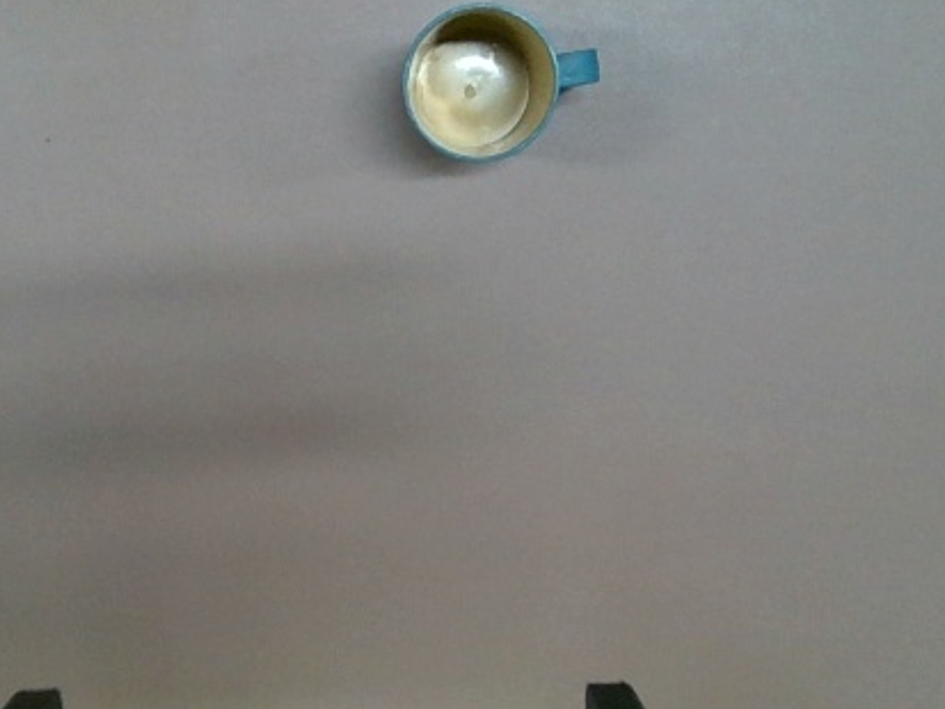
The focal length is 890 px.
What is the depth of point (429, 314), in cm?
60.5
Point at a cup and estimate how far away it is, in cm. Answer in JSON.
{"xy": [486, 76], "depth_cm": 55.7}
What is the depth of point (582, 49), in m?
0.55
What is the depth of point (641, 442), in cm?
62.2
